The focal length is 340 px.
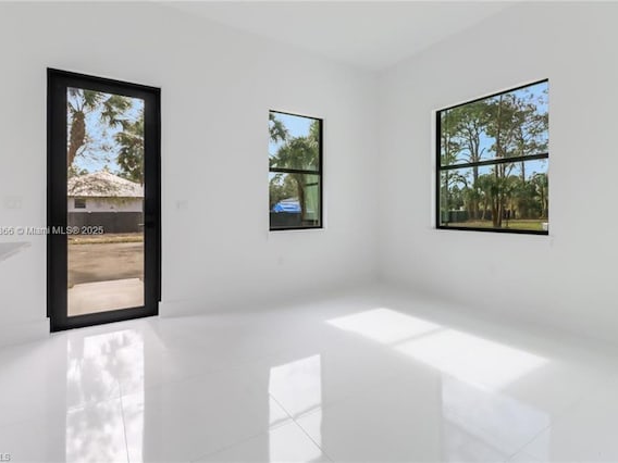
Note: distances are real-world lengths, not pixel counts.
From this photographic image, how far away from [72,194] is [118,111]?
90cm

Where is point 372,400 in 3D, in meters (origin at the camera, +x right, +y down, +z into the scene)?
(0.37, 0.98, 1.94)

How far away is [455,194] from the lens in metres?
4.16

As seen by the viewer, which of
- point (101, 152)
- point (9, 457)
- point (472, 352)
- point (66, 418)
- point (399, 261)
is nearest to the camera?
point (9, 457)

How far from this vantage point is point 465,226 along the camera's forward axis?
13.2ft

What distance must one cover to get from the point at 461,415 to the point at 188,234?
9.46ft

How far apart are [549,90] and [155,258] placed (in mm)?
4130

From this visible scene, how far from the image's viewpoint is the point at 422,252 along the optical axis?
4.40 m

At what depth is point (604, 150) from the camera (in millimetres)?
2794

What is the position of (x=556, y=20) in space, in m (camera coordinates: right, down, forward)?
(2.25, -1.93, 3.06)

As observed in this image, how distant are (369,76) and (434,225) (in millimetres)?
2350

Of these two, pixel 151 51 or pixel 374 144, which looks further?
pixel 374 144

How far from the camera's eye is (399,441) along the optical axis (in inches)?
63.0

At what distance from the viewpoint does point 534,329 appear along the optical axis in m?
3.13

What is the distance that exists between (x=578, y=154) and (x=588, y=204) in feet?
1.46

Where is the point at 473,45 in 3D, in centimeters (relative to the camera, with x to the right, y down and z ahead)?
(183, -207, 372)

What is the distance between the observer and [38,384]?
2.11 metres

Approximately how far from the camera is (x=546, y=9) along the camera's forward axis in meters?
3.12

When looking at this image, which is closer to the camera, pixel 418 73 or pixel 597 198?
pixel 597 198

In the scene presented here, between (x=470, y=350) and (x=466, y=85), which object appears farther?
(x=466, y=85)

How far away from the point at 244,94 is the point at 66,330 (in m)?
2.96

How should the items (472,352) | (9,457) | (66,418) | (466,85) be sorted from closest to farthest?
1. (9,457)
2. (66,418)
3. (472,352)
4. (466,85)

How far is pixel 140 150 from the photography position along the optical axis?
3400mm
